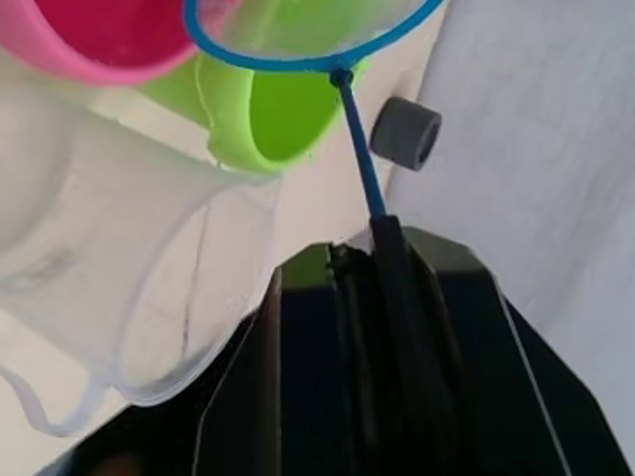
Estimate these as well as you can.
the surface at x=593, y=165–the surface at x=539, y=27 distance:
16.6 centimeters
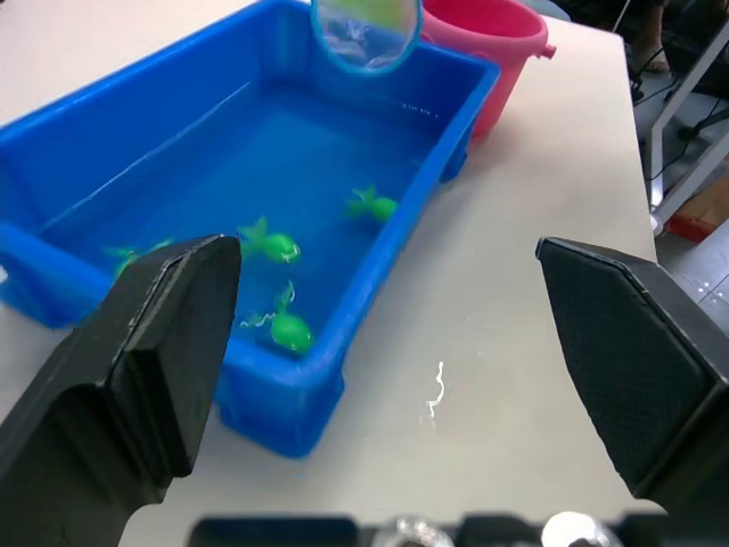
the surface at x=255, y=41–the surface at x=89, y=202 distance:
17.9 centimeters
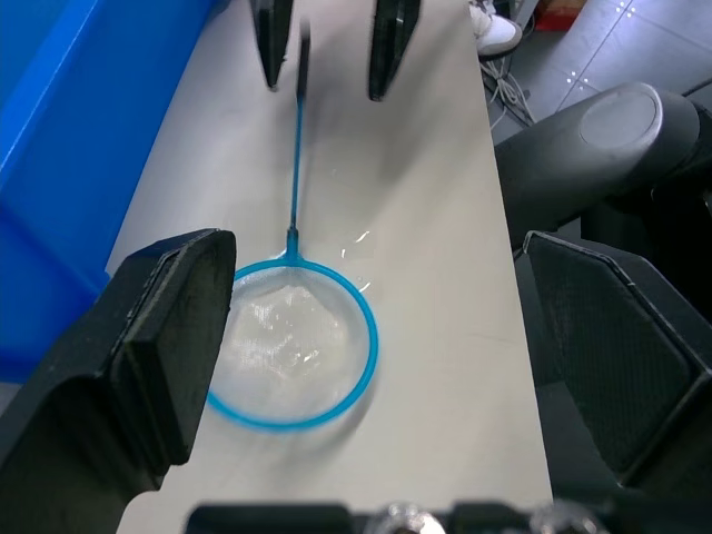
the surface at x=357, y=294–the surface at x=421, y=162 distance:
8.4 centimeters
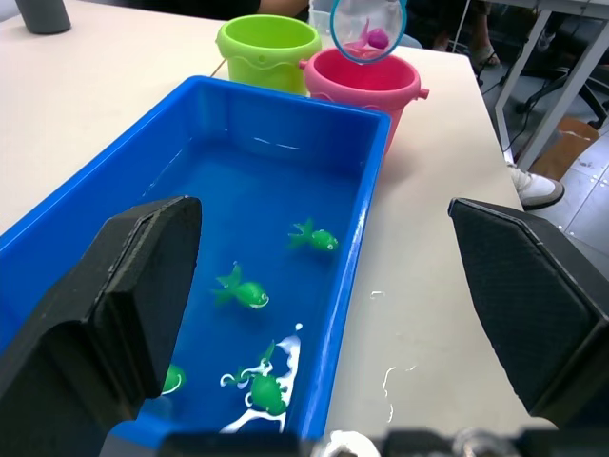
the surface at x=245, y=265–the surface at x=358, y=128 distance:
16.2 centimeters
